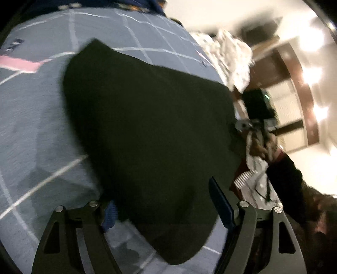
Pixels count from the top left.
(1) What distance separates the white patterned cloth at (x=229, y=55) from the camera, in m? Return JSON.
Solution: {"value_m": 0.770}
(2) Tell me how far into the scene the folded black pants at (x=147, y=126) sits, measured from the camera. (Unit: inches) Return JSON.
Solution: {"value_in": 5.0}
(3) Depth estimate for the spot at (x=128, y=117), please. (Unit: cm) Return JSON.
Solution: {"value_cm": 11.7}
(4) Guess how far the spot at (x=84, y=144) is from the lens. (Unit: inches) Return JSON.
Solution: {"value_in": 3.9}
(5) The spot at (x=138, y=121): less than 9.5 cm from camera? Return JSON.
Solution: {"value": false}
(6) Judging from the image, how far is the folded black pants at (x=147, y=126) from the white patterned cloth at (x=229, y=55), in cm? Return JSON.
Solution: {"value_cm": 106.2}
